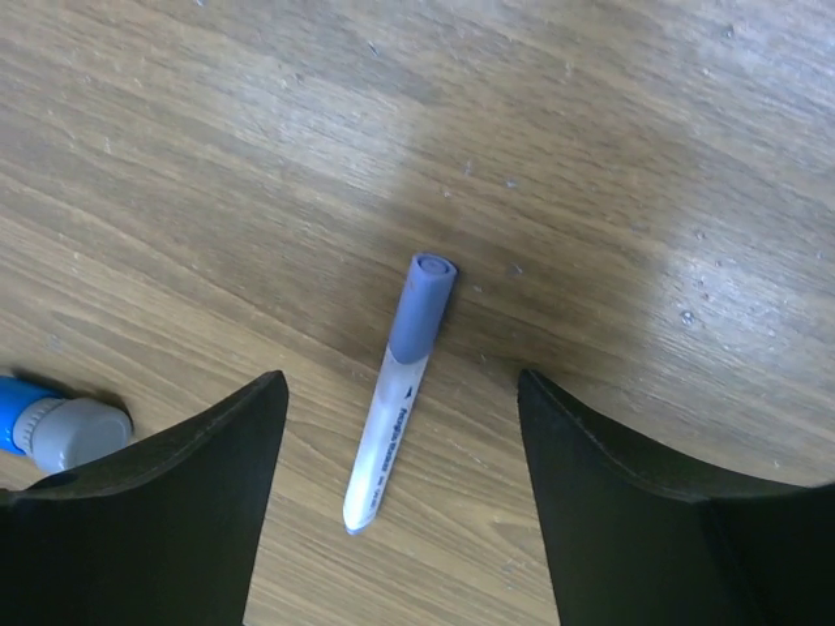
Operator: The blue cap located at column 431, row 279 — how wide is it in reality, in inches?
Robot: 0.5 inches.
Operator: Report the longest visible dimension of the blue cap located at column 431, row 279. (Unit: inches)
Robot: 1.3 inches.
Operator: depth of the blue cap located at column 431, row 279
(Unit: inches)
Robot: 5.2 inches.
